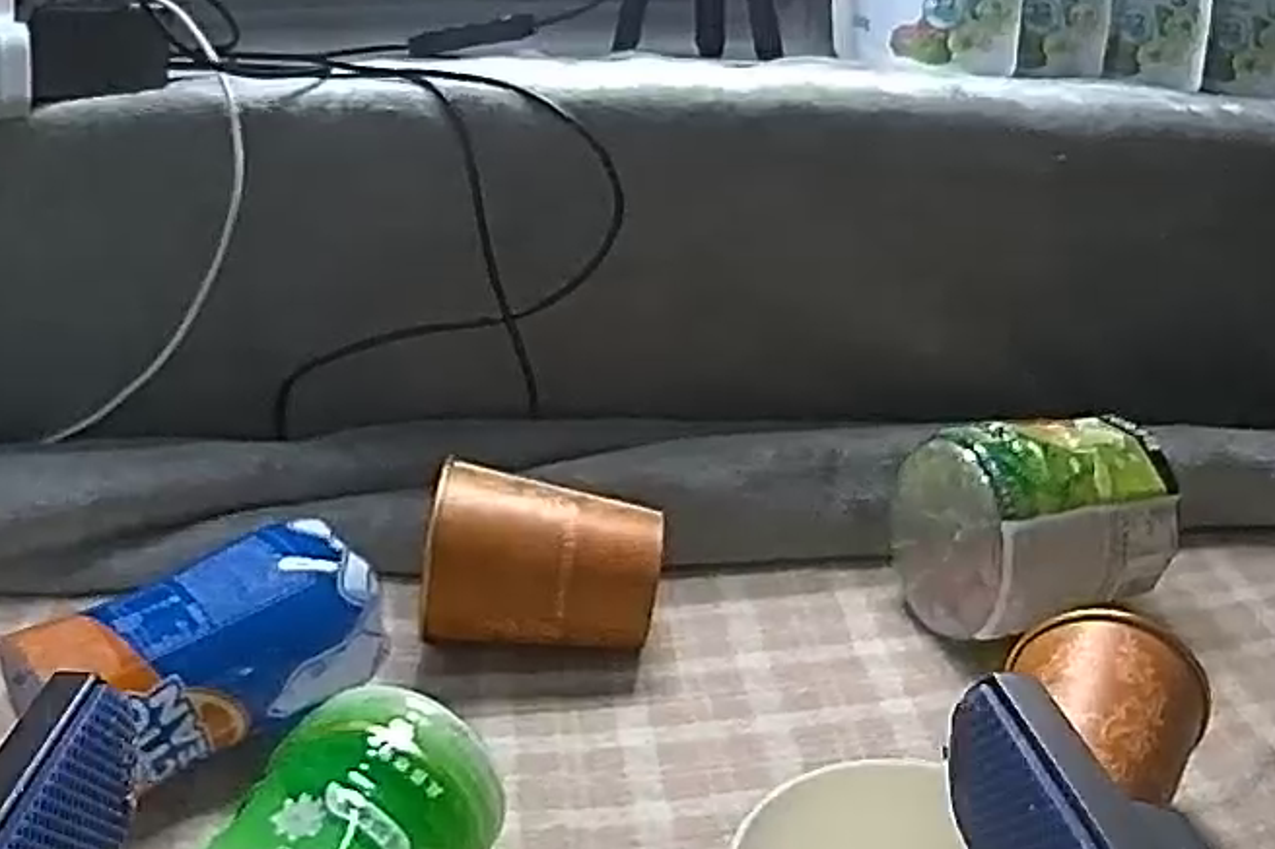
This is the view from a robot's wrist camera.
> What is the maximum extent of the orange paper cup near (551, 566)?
83 mm
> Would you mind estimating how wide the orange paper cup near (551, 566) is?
58 mm
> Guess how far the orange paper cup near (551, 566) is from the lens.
418 mm
